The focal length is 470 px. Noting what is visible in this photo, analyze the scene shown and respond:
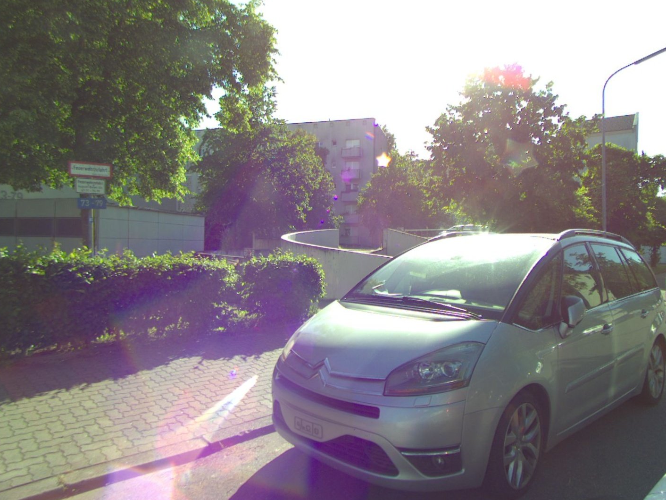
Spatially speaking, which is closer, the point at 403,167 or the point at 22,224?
the point at 22,224

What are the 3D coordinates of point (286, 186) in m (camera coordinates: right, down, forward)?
(-2.87, -3.69, 28.22)

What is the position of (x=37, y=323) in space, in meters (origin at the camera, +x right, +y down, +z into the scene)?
(-3.47, 0.83, 5.32)

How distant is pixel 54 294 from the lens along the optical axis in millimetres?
5357

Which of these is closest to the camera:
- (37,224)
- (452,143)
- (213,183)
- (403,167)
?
(452,143)

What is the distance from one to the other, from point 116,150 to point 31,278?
406 centimetres

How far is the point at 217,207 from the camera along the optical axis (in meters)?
27.6

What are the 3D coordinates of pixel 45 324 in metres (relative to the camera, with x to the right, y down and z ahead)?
(-3.39, 0.84, 5.34)

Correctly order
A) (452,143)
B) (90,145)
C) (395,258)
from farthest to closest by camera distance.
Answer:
1. (452,143)
2. (90,145)
3. (395,258)

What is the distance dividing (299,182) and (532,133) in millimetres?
13191

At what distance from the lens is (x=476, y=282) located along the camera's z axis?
3.46m

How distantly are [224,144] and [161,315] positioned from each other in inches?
840

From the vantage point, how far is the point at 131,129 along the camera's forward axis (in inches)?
352

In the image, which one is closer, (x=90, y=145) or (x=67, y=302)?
(x=67, y=302)

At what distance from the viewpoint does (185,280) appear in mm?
6553

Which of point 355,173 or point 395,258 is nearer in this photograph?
point 395,258

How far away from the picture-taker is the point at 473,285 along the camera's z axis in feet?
11.3

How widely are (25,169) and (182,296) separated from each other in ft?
11.8

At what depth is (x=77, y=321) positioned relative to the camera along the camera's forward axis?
559 centimetres

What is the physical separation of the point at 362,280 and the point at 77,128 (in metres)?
7.71

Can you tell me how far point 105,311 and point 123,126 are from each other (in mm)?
4331

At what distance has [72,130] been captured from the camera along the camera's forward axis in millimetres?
9316

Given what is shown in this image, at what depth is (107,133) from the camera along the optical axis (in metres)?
8.48
